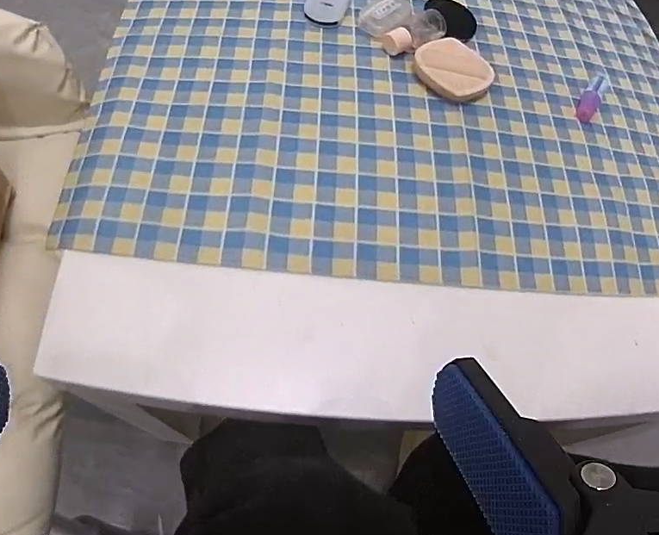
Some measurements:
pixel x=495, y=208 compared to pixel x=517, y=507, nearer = pixel x=517, y=507
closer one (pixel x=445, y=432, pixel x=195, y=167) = pixel x=445, y=432
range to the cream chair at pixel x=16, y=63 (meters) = 0.359
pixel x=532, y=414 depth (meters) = 0.322
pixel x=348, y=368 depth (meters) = 0.322
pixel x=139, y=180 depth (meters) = 0.355
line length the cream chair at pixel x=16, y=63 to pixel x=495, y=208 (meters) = 0.400
